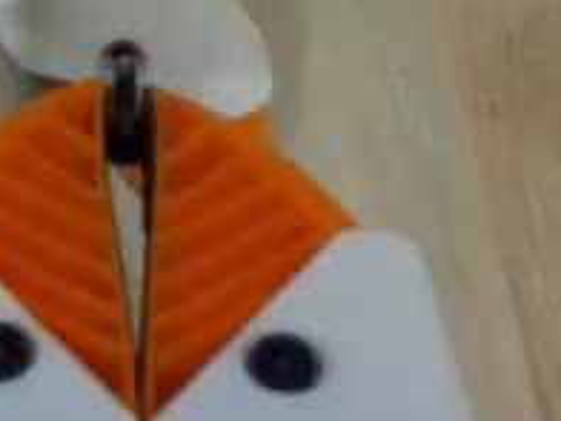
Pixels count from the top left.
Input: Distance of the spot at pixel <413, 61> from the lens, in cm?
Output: 41.6 centimetres
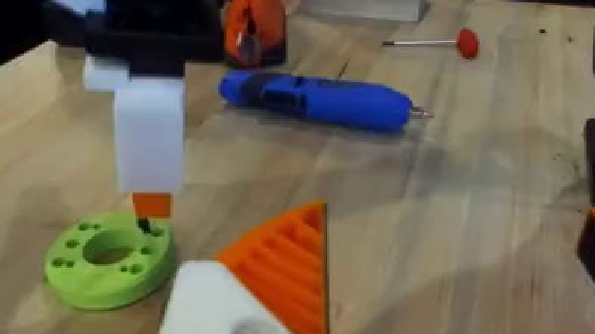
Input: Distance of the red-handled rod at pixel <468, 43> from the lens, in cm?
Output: 71.2 centimetres
